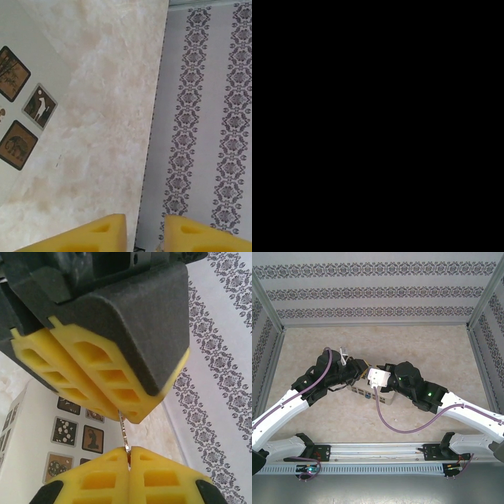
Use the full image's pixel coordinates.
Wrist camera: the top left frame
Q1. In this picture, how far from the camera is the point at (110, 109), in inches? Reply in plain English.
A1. From the viewpoint of this photo, the point at (110, 109) is 22.7 in away.

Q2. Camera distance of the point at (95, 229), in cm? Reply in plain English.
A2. In this image, the depth of the point at (95, 229) is roughly 7.9 cm.

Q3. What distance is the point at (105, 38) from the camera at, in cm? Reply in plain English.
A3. Seen from the camera, the point at (105, 38) lies at a depth of 54.1 cm.

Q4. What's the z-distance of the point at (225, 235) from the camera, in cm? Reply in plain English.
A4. The camera sees the point at (225, 235) at a depth of 7.3 cm.

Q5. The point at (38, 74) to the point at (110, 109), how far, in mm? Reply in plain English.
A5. A straight line from the point at (38, 74) to the point at (110, 109) would be 283 mm long.

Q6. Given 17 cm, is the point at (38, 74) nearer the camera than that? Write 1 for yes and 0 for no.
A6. 0

